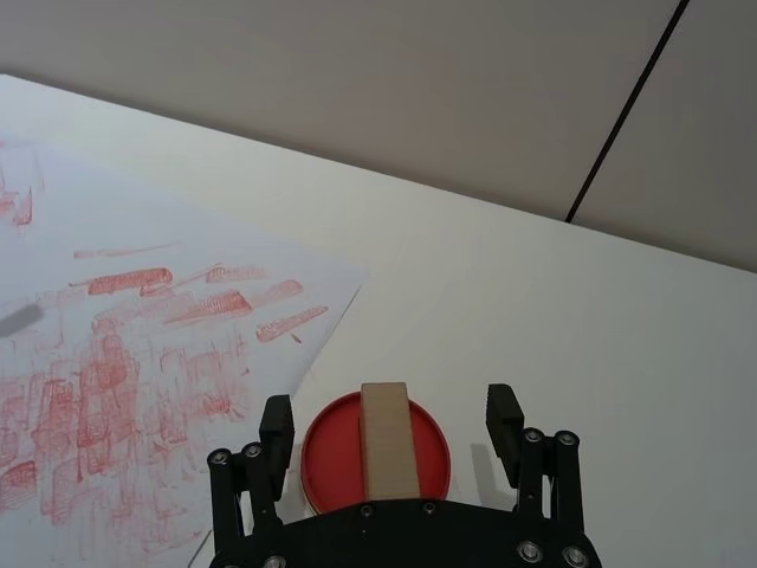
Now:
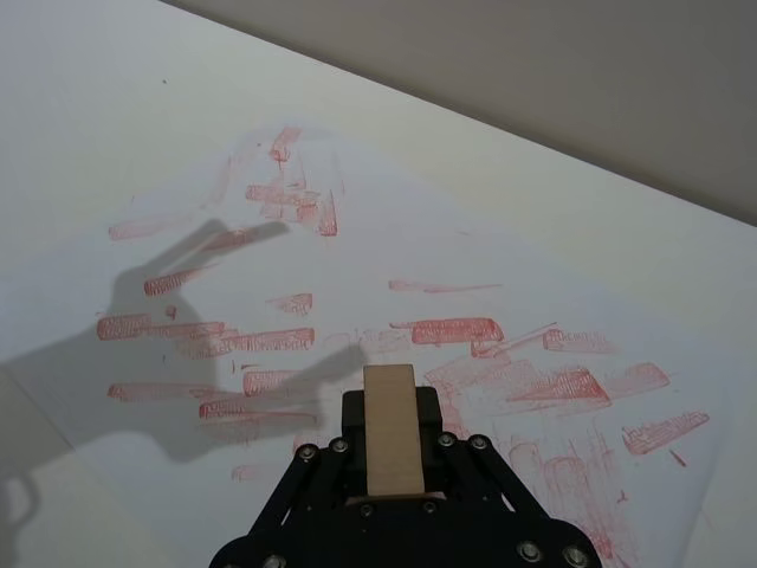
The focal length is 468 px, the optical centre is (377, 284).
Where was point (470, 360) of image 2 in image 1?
[137, 299]
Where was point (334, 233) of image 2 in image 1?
[27, 222]
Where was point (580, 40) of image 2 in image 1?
[229, 48]
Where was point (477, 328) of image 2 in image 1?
[149, 276]
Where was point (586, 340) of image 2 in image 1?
[241, 271]
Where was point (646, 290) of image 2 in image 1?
[298, 230]
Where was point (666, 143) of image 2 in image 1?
[317, 122]
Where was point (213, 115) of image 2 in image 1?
out of view
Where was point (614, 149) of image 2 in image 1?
[288, 132]
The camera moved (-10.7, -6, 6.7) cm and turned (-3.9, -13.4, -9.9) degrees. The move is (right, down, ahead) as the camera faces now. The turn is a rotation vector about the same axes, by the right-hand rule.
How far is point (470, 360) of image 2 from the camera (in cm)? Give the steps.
Match in image 1: (137, 299)
Lens distortion: small
With the camera's turn undone = (137, 299) rotated by (3.9, 13.4, 9.9) degrees = (265, 238)
Parallax in x = 265 - 470 = -205 px
Pixels from centre = 265 - 377 = -112 px
Depth = (focal length · move right - pixels from centre · move ahead) / parallax = (468 · (-10.7) - (-112) · 6.7) / (-205) = (-5007.6 - (-750.4)) / (-205) = -4257.2 / (-205) = 20.8 cm
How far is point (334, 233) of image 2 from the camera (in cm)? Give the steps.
Match in image 1: (27, 222)
Lens distortion: small
With the camera's turn undone = (27, 222) rotated by (3.9, 13.4, 9.9) degrees = (187, 155)
Parallax in x = 187 - 334 = -147 px
Pixels from centre = 187 - 377 = -190 px
Depth = (focal length · move right - pixels from centre · move ahead) / parallax = (468 · (-10.7) - (-190) · 6.7) / (-147) = (-5007.6 - (-1273)) / (-147) = -3734.6 / (-147) = 25.4 cm
